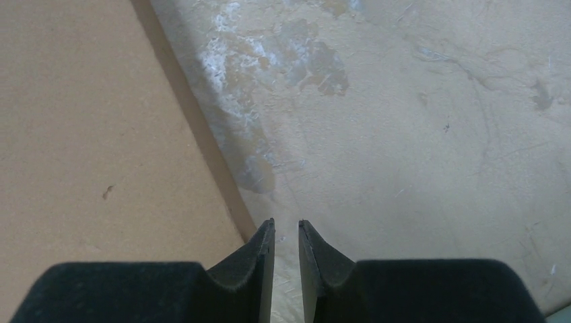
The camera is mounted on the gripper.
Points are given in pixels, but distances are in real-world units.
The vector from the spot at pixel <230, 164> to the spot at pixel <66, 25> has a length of 0.120 m.
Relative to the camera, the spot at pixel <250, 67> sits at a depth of 0.192 m.
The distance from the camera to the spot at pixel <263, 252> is 0.096 m.
